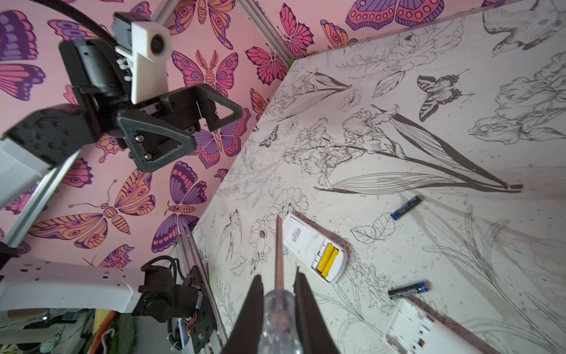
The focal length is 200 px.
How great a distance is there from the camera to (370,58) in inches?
18.54

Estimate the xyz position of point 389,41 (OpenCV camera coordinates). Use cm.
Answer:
(25.3, -27.8, 45.2)

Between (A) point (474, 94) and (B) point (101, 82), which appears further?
(A) point (474, 94)

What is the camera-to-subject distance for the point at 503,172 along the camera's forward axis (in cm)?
23.0

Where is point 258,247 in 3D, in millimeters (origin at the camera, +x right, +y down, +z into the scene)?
(-45, 159, 450)

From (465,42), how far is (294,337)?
1.559 ft

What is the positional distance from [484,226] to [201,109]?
0.384 meters

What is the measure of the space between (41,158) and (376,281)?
460 millimetres

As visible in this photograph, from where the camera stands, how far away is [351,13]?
1.670 ft

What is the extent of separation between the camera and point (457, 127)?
0.283m

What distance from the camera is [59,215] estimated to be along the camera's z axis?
561mm

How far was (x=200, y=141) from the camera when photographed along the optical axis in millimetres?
713

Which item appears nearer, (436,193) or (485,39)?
(436,193)

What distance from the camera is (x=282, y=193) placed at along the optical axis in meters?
0.472

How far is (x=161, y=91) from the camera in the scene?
267 millimetres

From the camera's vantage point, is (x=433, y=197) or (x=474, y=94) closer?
(x=433, y=197)

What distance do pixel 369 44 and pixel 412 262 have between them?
47.8 centimetres

